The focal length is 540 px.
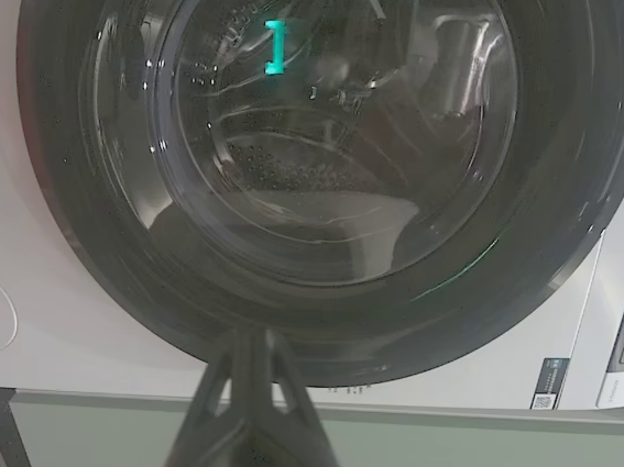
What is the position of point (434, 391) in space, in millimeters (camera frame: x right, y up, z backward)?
(133, -172, -579)

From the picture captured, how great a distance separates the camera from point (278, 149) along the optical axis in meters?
0.525

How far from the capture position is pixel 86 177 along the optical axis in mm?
466

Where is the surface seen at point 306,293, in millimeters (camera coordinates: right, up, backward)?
(-5, -59, -526)

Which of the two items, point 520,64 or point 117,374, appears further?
point 117,374

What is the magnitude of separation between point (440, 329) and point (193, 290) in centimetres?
23.7

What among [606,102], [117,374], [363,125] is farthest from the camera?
[117,374]

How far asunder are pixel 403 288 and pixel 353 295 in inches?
1.84

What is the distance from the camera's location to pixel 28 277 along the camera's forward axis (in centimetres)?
55.3

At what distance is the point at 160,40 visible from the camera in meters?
0.480

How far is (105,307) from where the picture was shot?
0.561 metres

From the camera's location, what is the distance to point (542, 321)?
1.787 feet

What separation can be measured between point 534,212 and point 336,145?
181 mm

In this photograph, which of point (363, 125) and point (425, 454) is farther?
point (425, 454)

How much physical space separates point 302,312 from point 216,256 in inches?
3.96

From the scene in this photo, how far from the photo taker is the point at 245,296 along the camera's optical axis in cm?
51.8

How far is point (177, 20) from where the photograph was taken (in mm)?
478

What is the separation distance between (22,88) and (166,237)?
0.559 feet

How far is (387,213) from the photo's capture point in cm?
51.7

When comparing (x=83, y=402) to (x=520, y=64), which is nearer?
(x=520, y=64)

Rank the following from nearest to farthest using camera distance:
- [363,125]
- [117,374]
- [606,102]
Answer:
[606,102]
[363,125]
[117,374]

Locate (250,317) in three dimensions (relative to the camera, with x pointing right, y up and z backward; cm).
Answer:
(-6.0, -8.1, -51.7)

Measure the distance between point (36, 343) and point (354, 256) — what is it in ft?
1.235
